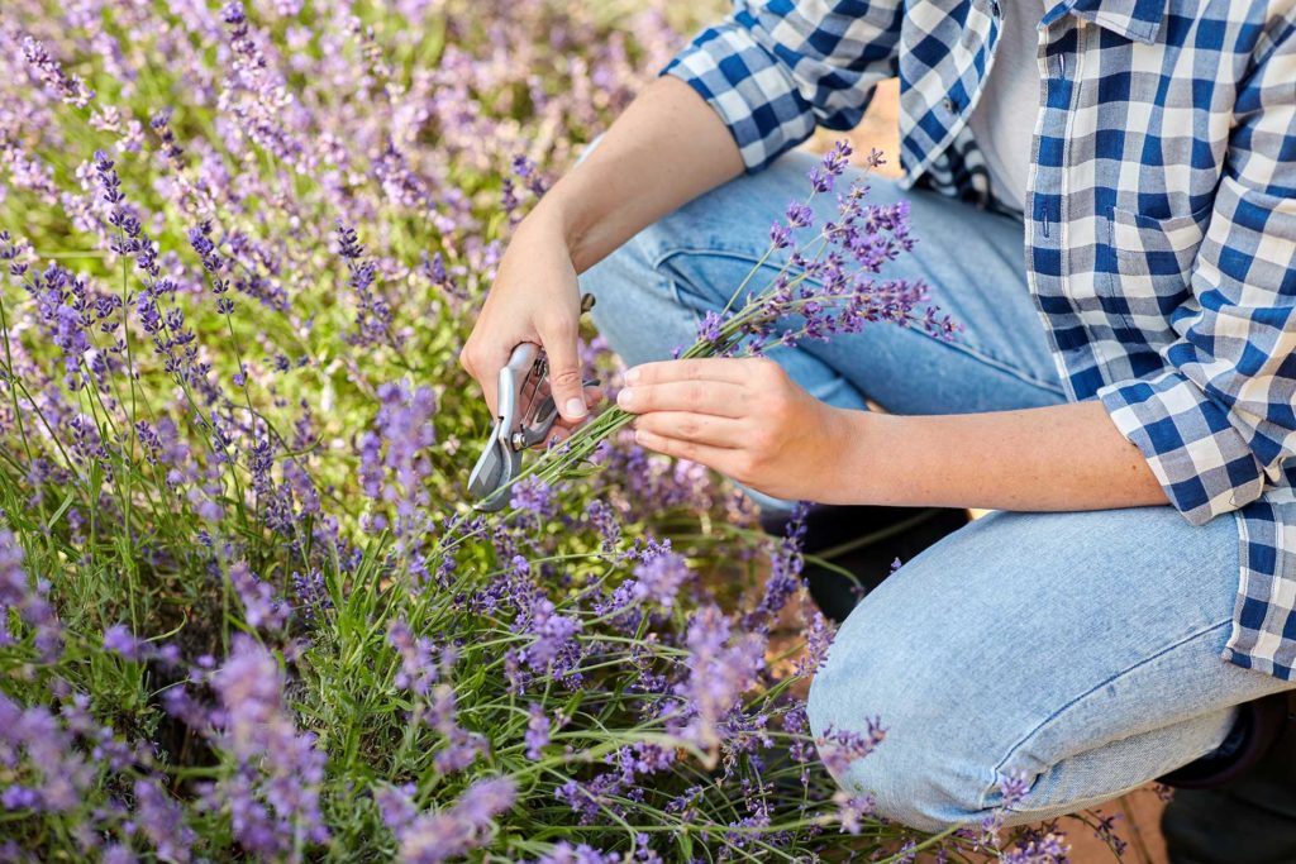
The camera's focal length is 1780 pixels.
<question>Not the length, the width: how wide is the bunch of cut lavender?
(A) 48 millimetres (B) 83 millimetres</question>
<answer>B</answer>
